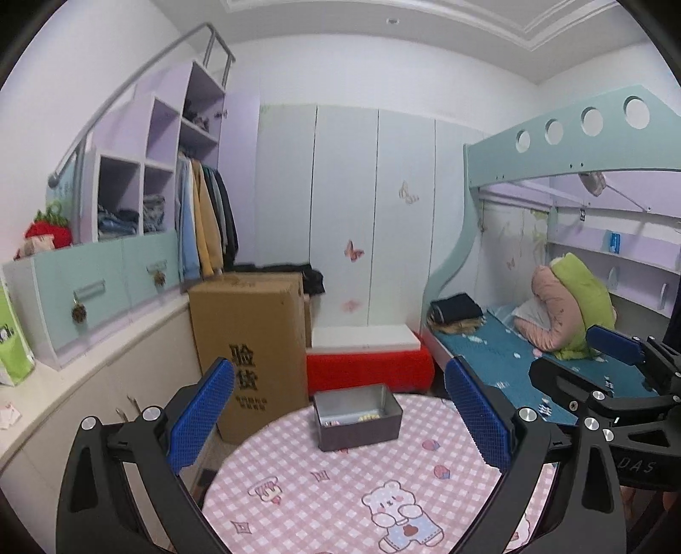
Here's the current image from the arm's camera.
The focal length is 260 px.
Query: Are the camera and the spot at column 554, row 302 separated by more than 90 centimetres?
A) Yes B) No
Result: A
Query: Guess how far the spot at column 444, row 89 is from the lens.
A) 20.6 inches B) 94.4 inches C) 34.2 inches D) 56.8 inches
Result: D
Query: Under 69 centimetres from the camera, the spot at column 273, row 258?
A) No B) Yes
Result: A
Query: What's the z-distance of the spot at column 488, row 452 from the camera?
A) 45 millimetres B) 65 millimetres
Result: B
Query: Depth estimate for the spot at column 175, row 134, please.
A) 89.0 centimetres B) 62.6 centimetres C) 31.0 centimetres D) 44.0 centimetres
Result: A
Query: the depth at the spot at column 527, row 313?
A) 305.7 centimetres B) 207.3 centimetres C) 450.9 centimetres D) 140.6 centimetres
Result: D
